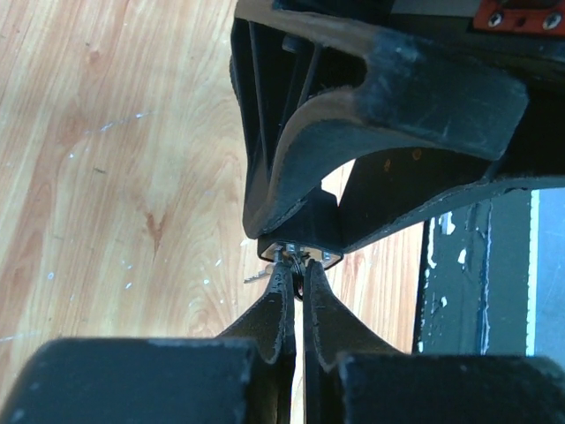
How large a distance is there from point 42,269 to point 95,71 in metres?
0.12

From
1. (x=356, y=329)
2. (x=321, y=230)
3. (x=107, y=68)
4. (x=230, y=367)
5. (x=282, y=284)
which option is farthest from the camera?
(x=107, y=68)

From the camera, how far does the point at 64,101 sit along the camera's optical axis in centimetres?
22.8

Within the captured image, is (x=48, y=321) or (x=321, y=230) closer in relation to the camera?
(x=321, y=230)

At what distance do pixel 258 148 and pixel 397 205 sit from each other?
5.3 cm

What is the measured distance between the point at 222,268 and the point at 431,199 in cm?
16.1

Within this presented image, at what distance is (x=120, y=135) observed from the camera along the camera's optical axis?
0.777 ft

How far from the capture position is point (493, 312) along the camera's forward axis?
1.061 ft

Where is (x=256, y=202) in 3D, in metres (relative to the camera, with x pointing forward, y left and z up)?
(0.139, 0.009, 0.003)

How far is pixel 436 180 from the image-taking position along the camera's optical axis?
11.7 cm

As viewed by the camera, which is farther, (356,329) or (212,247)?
(212,247)

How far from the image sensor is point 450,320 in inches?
12.14

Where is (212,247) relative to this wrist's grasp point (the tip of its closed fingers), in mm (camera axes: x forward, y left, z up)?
(99, 51, -4)

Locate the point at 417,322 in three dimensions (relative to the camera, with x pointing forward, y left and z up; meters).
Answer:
(0.297, -0.107, -0.088)

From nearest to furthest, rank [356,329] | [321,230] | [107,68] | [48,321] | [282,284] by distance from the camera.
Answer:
1. [356,329]
2. [282,284]
3. [321,230]
4. [48,321]
5. [107,68]

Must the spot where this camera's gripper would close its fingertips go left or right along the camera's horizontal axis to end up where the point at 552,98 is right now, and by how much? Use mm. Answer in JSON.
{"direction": "right", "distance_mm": 56}

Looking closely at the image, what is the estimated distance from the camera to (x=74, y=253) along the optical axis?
8.69 inches

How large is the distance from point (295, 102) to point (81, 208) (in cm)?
16.7

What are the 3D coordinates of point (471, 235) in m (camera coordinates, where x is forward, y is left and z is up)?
(0.328, -0.168, -0.021)

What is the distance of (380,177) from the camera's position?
0.14 m

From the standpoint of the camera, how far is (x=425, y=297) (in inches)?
11.92

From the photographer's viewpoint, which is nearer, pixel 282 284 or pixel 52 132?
pixel 282 284

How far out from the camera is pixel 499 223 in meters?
0.34

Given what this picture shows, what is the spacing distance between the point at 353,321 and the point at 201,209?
180 millimetres

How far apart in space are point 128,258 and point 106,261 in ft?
0.04

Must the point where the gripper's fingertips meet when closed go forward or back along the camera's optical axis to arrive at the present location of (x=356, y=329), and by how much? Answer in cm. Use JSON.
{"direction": "back", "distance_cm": 7.3}

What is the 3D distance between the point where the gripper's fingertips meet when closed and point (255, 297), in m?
0.11
